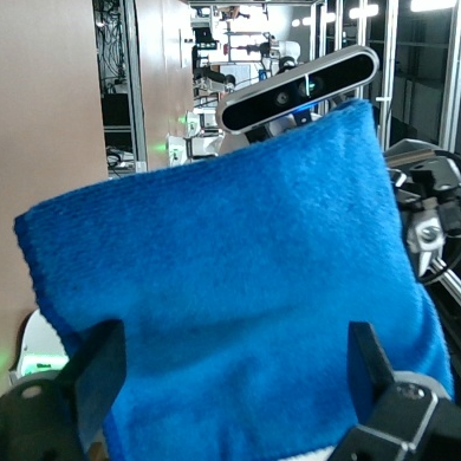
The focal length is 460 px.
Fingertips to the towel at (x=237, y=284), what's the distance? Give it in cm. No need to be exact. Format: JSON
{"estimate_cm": 3}
